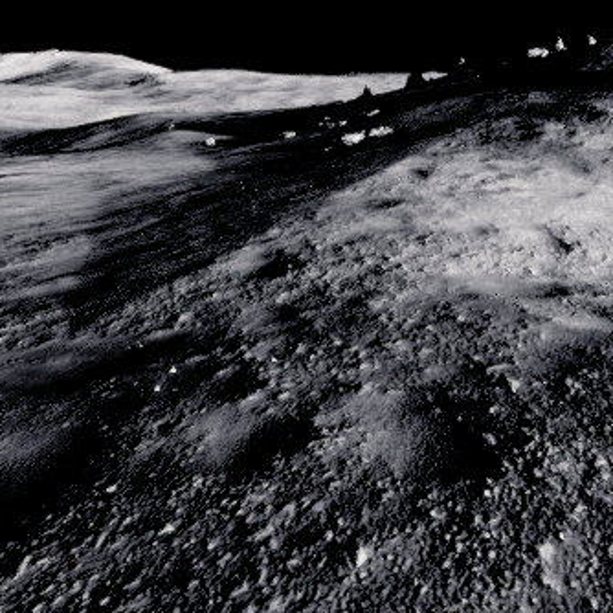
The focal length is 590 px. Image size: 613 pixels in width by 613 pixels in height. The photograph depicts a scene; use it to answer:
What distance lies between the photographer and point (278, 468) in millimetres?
3247

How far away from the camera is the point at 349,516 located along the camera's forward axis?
282 centimetres

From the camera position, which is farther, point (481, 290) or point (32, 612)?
point (481, 290)

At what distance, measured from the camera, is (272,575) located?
2.55m

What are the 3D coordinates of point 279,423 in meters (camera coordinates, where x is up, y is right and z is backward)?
(-0.66, -0.14, -3.71)

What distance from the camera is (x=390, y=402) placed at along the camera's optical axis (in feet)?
12.4

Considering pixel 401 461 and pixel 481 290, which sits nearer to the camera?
pixel 401 461

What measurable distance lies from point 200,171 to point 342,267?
13.1 m

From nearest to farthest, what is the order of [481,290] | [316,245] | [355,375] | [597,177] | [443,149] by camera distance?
[355,375] → [481,290] → [316,245] → [597,177] → [443,149]

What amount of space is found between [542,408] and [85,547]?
2473 millimetres

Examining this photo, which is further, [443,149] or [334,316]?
[443,149]

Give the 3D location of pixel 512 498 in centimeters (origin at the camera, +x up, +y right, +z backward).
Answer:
(-85, 95, -280)

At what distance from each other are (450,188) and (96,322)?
7289 millimetres

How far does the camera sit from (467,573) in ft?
7.94

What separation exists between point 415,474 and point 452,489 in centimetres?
21

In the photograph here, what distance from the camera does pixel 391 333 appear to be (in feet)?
16.2

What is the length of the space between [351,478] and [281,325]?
2.45 m

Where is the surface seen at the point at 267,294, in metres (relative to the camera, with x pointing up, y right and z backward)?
(0.17, -0.39, -6.30)

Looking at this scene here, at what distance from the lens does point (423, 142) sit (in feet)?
52.9

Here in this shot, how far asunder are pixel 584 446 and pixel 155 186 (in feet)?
47.9

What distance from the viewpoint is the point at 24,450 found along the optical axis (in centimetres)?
375

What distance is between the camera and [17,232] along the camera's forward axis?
10914mm

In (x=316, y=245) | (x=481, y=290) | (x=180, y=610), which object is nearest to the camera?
(x=180, y=610)
